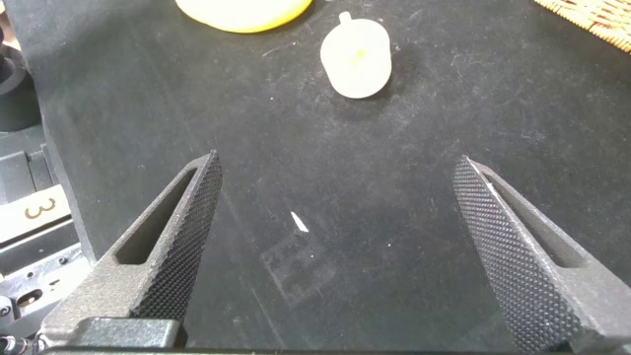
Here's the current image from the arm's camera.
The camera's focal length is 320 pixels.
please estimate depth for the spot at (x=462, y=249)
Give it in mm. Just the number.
223
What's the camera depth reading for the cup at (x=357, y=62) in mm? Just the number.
259
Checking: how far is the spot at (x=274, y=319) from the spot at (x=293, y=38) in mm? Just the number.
266
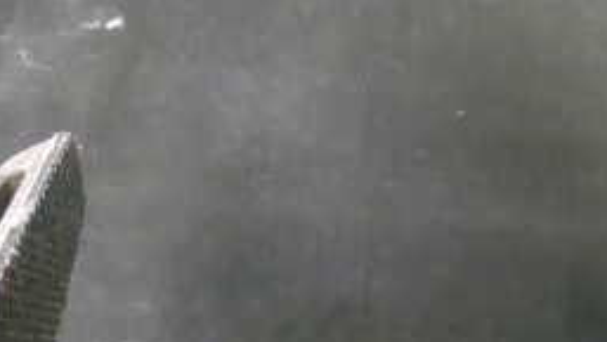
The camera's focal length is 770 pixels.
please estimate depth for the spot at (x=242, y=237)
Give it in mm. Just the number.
196
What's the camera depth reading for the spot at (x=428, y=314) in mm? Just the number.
191
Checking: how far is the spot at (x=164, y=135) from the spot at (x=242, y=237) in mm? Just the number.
36
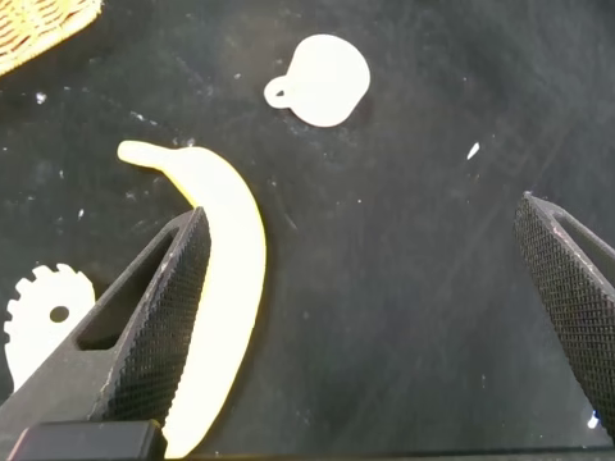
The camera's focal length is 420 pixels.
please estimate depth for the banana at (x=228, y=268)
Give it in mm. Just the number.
234
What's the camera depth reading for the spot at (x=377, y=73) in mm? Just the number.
346
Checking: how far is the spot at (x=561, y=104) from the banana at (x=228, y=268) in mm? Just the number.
376
